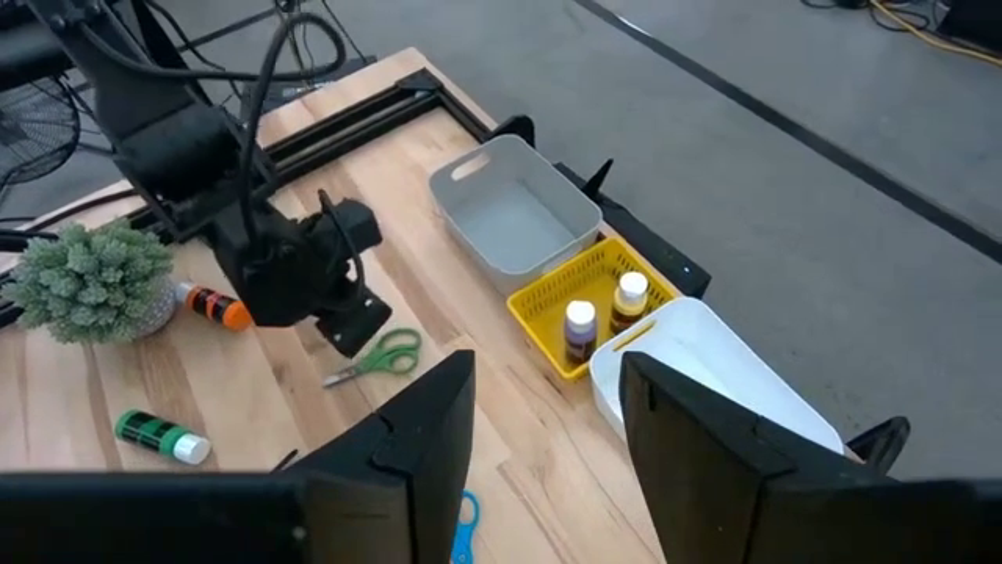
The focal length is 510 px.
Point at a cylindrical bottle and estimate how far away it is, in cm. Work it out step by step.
Location: (144, 430)
Edge pixels: (118, 421), (208, 453)
Apparent span = sqrt((208 - 118)^2 + (453 - 421)^2) = 96 px
True span: about 10.6 cm
Distance = focal length * true span / apparent span = 510 * 10.6 / 96 = 56.3 cm
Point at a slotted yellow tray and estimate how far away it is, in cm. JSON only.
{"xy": [583, 279], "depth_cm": 60.3}
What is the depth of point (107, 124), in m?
0.32
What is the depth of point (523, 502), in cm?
49.4
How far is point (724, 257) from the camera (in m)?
1.67
